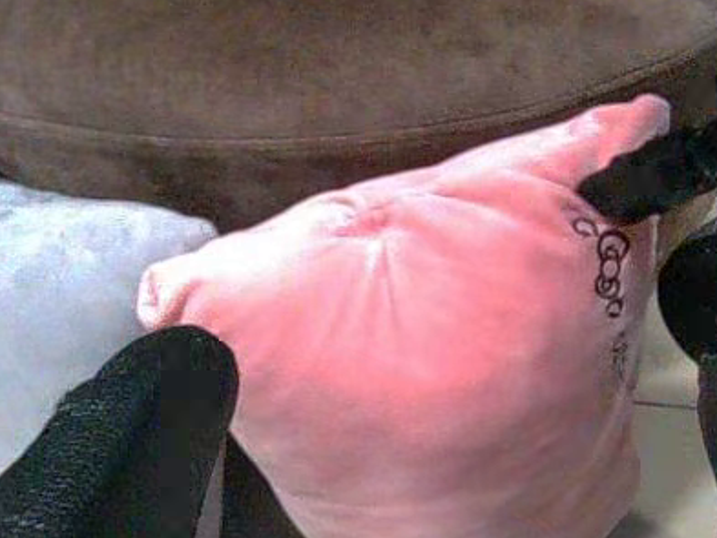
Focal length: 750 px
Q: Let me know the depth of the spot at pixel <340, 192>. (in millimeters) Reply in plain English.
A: The camera sees the spot at pixel <340, 192> at a depth of 357 mm.
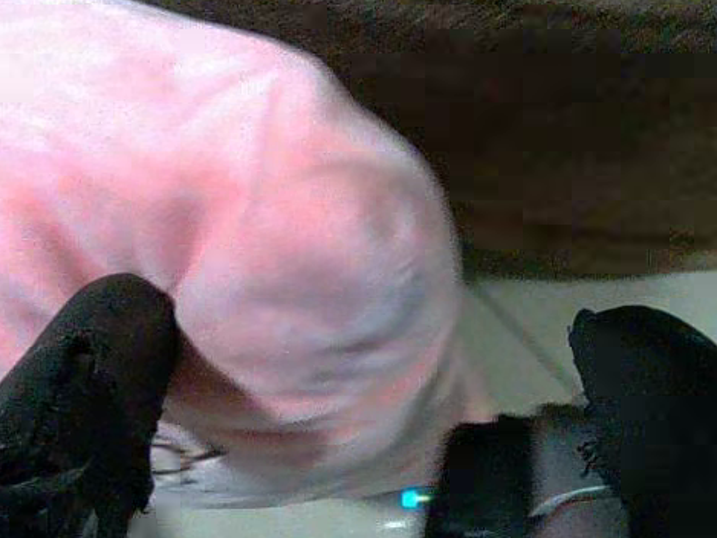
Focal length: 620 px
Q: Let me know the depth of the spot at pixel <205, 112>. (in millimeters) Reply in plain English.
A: The camera sees the spot at pixel <205, 112> at a depth of 91 mm.
